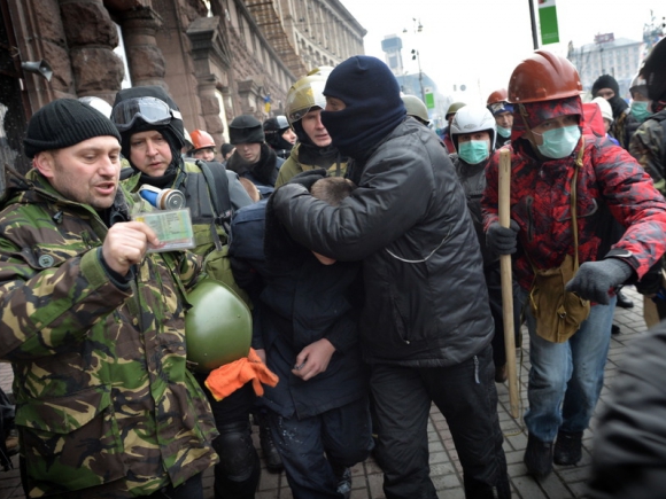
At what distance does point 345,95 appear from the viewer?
2024 mm

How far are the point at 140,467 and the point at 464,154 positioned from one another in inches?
138

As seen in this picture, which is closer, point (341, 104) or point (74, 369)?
point (74, 369)

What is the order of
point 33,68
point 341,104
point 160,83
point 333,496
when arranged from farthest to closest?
point 160,83 > point 33,68 > point 333,496 > point 341,104

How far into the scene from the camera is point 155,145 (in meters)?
2.64

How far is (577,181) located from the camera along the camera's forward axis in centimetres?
246

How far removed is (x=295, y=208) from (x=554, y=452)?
7.43 ft

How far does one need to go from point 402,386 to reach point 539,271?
1084mm

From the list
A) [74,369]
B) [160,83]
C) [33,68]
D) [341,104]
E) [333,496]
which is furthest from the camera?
[160,83]

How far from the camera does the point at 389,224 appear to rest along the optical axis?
6.08 feet

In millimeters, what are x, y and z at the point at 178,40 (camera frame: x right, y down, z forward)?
(-3338, -4517, 11138)

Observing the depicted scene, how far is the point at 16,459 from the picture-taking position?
3.90 m

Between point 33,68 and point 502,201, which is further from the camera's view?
point 33,68

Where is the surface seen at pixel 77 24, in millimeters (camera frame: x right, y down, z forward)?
(-3088, -2720, 6245)

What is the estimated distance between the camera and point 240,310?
2177mm

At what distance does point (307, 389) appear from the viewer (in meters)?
2.41

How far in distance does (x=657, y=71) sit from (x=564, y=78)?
2.13ft

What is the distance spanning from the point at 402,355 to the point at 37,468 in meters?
1.34

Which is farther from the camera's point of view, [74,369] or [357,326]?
[357,326]

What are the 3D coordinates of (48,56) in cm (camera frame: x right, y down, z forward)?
(-330, -224, 599)

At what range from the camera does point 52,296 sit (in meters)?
1.42

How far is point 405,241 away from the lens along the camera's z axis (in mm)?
1983

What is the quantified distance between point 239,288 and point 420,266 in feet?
3.19
